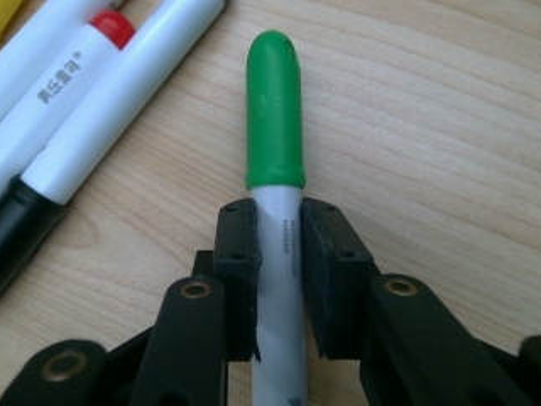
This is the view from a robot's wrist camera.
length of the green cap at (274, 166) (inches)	1.6
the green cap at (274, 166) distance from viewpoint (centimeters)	8.7
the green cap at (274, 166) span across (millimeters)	13
